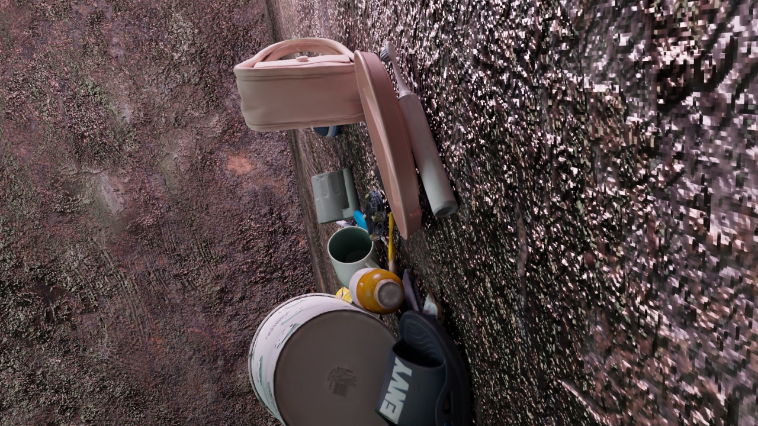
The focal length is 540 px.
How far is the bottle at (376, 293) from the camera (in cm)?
82.9
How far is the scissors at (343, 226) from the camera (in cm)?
123.6
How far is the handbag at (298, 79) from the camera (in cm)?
84.2
